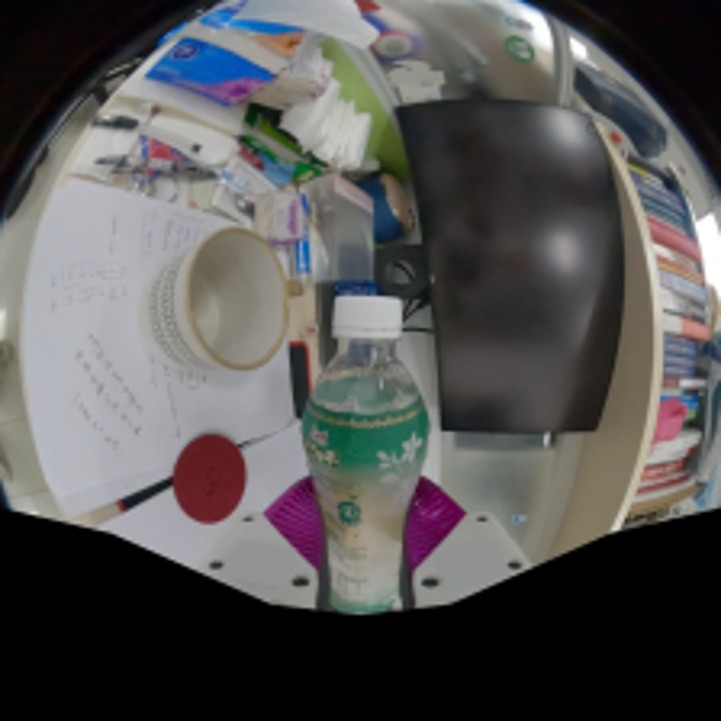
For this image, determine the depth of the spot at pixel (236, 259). ~17.9 centimetres
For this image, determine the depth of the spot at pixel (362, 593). ~12.7 centimetres
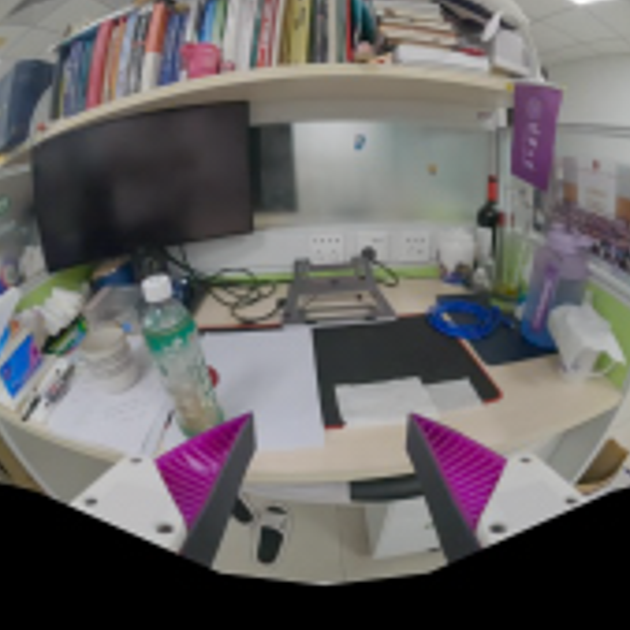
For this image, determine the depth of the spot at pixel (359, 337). ~60.6 centimetres
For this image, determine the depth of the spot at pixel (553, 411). ~36.5 centimetres
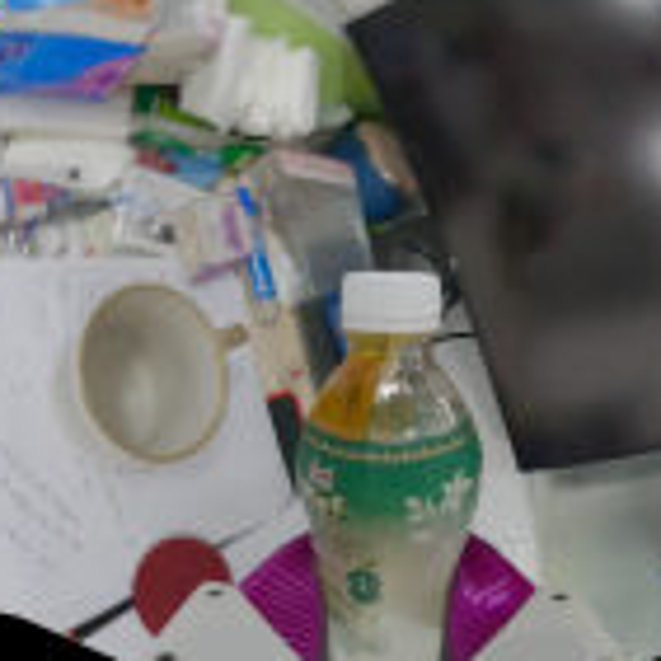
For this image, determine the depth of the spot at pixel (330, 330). ~44.8 centimetres
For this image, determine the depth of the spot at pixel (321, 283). ~37.3 centimetres
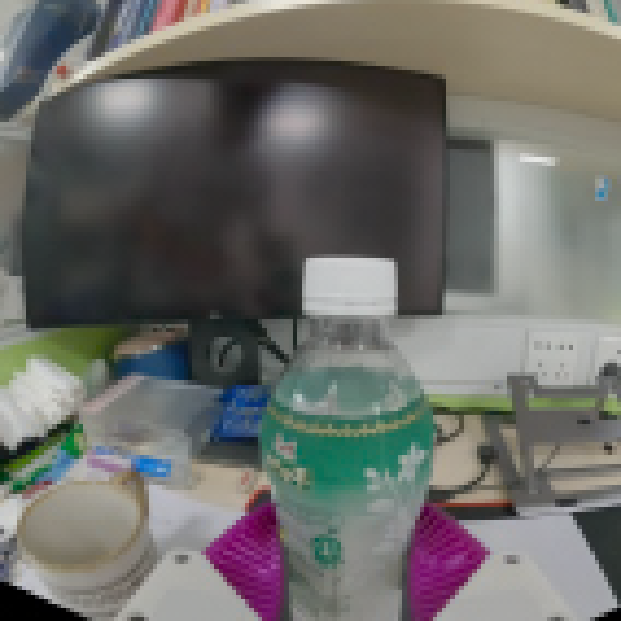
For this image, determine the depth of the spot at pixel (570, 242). ~47.5 centimetres
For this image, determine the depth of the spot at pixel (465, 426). ~47.3 centimetres
